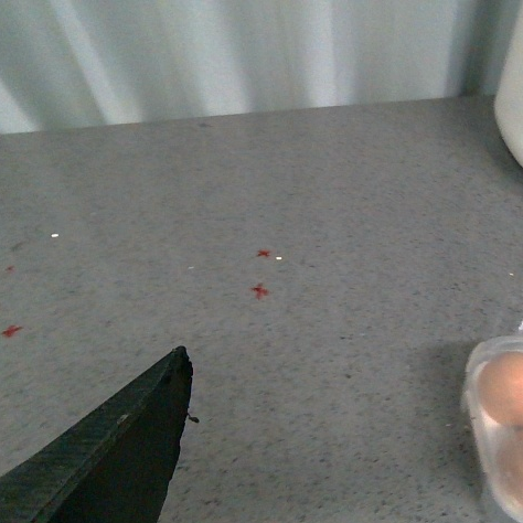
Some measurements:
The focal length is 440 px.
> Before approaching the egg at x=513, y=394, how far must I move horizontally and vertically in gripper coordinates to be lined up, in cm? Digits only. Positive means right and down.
(+9.3, +10.9)
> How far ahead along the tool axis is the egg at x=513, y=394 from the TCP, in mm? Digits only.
96
